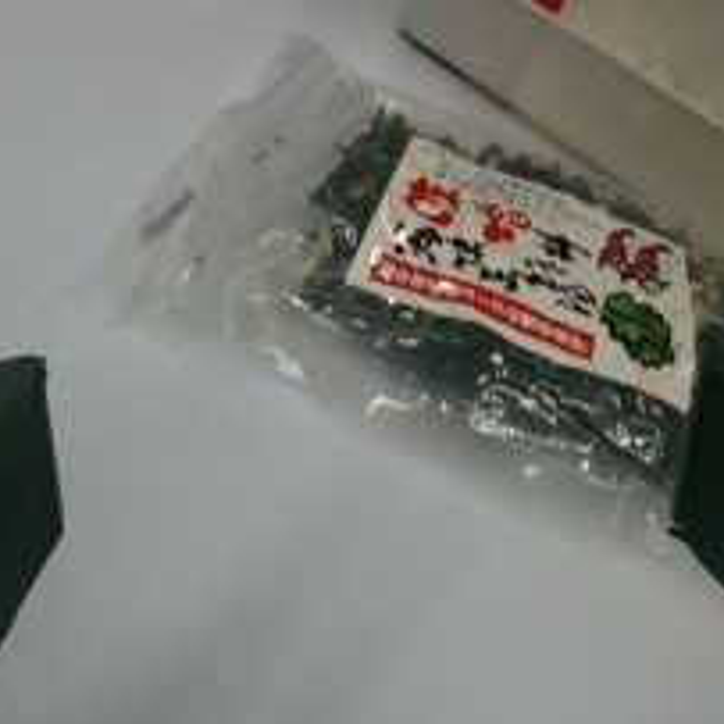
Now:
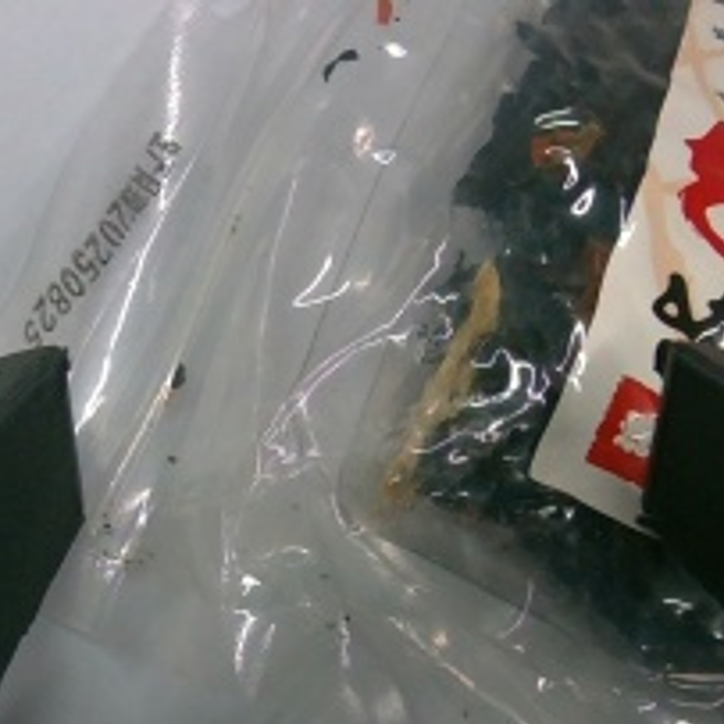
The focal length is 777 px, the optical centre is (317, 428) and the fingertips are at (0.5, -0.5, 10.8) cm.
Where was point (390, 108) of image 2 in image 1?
[282, 172]
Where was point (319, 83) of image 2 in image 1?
[251, 164]
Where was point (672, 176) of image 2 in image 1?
[399, 192]
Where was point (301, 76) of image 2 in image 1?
[243, 162]
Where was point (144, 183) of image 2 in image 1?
[181, 204]
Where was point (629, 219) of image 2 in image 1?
[380, 204]
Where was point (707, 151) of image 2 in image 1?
[416, 185]
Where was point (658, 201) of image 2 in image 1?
[393, 199]
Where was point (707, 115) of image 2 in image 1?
[416, 174]
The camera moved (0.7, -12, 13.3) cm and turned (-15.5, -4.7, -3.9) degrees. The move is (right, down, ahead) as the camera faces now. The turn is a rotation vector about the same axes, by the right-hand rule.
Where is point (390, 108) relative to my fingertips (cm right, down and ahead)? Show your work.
Same point in image 1: (282, 172)
Lens distortion: small
Corrected for the turn = (282, 172) rotated by (15.5, 4.7, 3.9) degrees = (374, -91)
Shift in y = -91 - 108 = -199 px
Pixels from centre = -91 - 428 = -519 px
Depth = (focal length × move down - pixels from centre × move ahead) / shift = (777 × (-12) - (-519) × 13.3) / (-199) = (-9324 - (-6902.7)) / (-199) = -2421.3 / (-199) = 12.2 cm
Right of the camera = (x - centre x) × depth / focal length = (390 - 317) × 12.2 / 777 = 1.1 cm
Down from the camera = (y - centre y) × depth / focal length = (108 - 428) × 12.2 / 777 = -5.0 cm
From the fingertips = (right, down, depth) - fingertips = (1.1, -5.0, 12.2) - (0.5, -0.5, 10.8) = (0.6, -4.5, 1.4) cm
Between the fingers? no
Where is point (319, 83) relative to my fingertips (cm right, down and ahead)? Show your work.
Same point in image 1: (251, 164)
Lens distortion: small
Corrected for the turn = (251, 164) rotated by (15.5, 4.7, 3.9) degrees = (339, -102)
Shift in y = -102 - 83 = -185 px
Pixels from centre = -102 - 428 = -530 px
Depth = (focal length × move down - pixels from centre × move ahead) / shift = (777 × (-12) - (-530) × 13.3) / (-185) = (-9324 - (-7049)) / (-185) = -2275 / (-185) = 12.3 cm
Right of the camera = (x - centre x) × depth / focal length = (319 - 317) × 12.3 / 777 = 0.0 cm
Down from the camera = (y - centre y) × depth / focal length = (83 - 428) × 12.3 / 777 = -5.5 cm
From the fingertips = (right, down, depth) - fingertips = (0.0, -5.5, 12.3) - (0.5, -0.5, 10.8) = (-0.5, -5.0, 1.5) cm
Between the fingers? no
